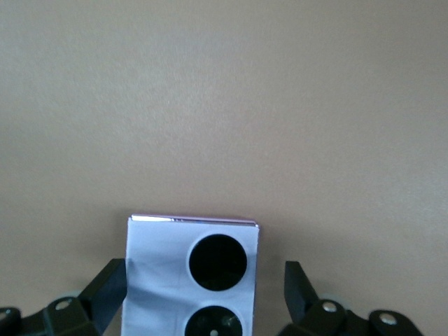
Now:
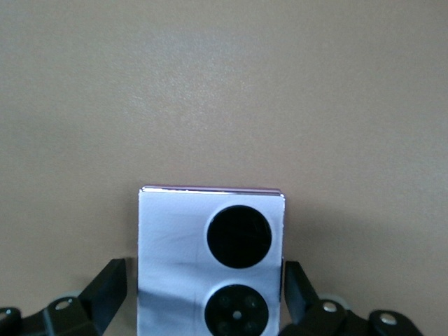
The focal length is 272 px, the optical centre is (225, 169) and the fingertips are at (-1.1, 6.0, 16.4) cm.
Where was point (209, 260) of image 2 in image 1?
[190, 283]
